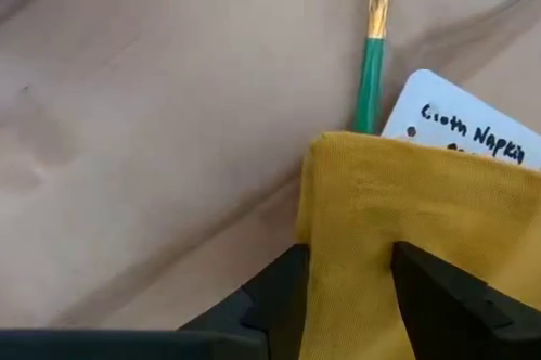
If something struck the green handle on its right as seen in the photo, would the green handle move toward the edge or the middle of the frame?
the middle
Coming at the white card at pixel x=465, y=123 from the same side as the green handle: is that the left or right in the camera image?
left
